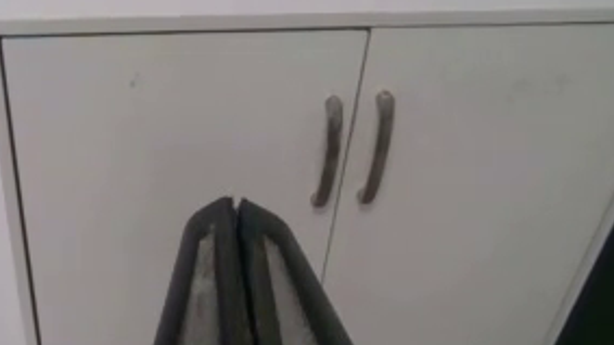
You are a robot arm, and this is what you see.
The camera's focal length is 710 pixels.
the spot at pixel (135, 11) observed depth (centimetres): 44.6
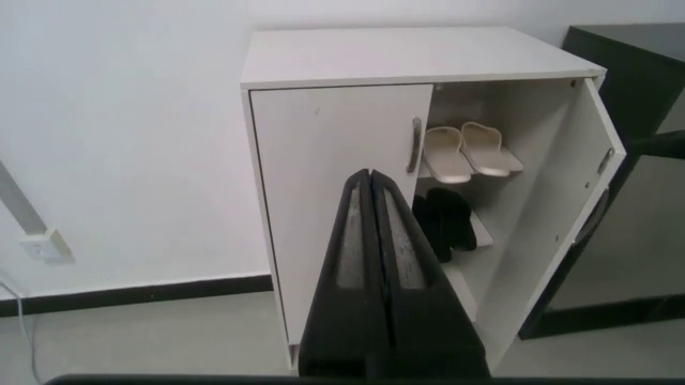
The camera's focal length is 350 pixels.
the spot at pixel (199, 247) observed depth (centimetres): 94.5
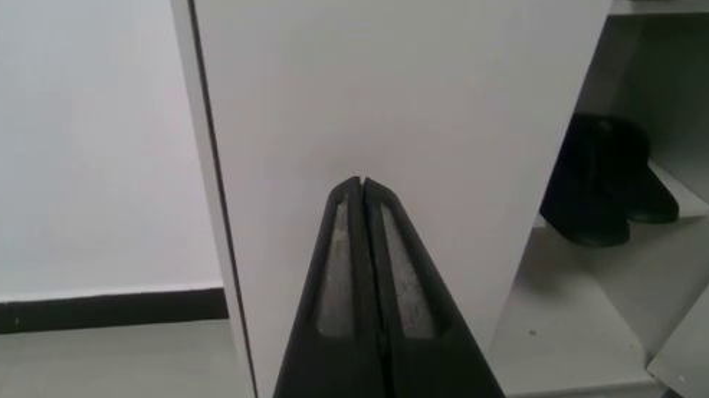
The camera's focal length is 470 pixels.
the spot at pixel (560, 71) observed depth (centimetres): 30.7
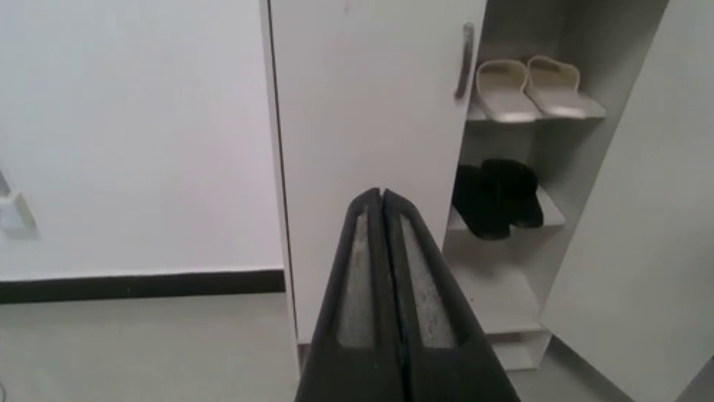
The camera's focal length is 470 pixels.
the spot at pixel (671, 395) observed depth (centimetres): 70.7
